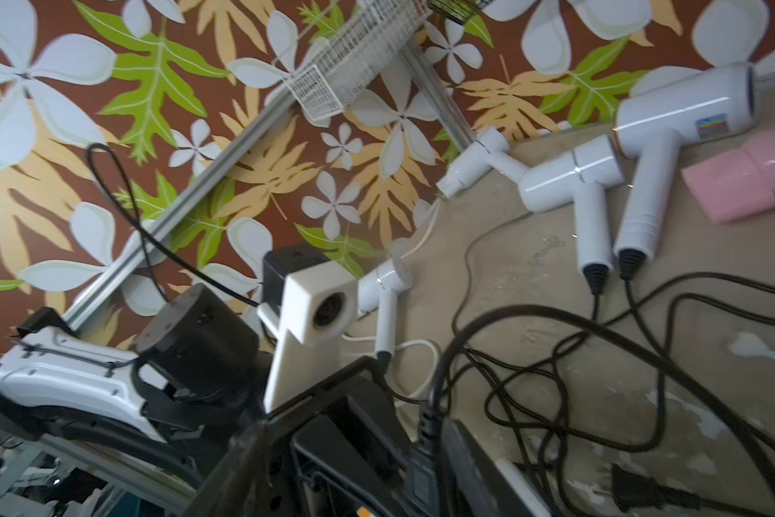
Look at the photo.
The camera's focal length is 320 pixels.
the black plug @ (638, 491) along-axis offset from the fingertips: 8 centimeters.
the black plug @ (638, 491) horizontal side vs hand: Right.
